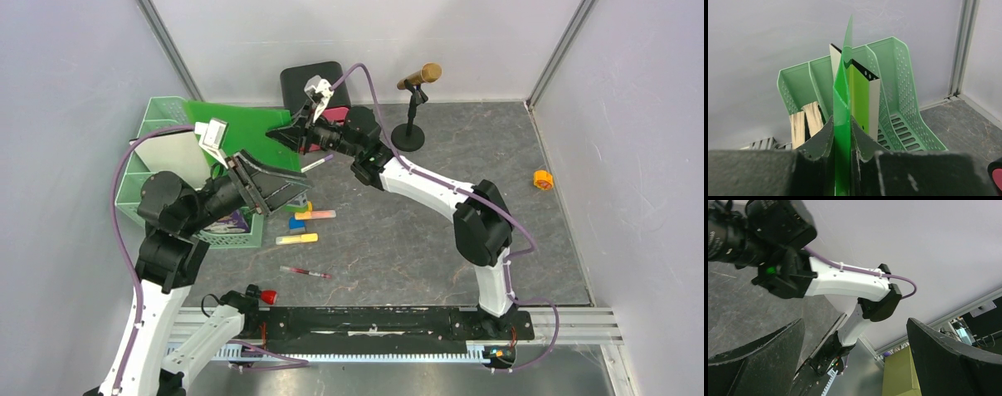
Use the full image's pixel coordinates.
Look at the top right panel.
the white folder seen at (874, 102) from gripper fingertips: 146 millimetres.
